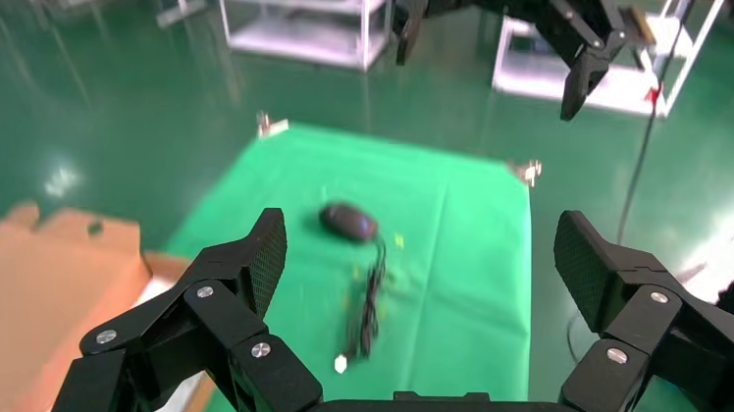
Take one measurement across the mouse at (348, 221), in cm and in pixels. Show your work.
Physical span ≈ 5.8 cm
Opposite edges: (342, 236), (355, 206)
Span in pixels = √((355 - 342)² + (236 - 206)²) = 33 px
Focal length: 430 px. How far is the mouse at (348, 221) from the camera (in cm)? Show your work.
Depth = focal length · physical span / span in pixels = 430 · 5.8 / 33 = 75.6 cm
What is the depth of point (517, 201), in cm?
83.4
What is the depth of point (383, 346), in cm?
59.9
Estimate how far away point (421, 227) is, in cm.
77.1
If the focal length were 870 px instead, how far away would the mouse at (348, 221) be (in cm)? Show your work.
Depth = focal length · physical span / span in pixels = 870 · 5.8 / 33 = 152.9 cm
